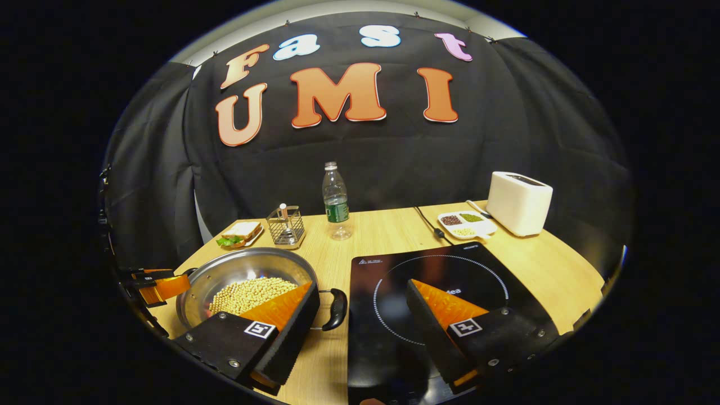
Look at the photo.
* **d(pixel (392,221), pixel (278,143)) (centimetres):** 53.9
* **depth at pixel (375,161) (centimetres):** 65.3
* **pixel (392,221) z-depth (centimetres):** 56.8
* **pixel (422,311) camera range (centimetres):** 9.8
* **depth to pixel (276,185) (centimetres):** 67.2
* **pixel (278,143) distance to camera (centimetres):** 60.1
* **pixel (278,197) depth (from camera) (centimetres):** 69.3
* **estimated depth of pixel (270,248) (centimetres):** 32.7
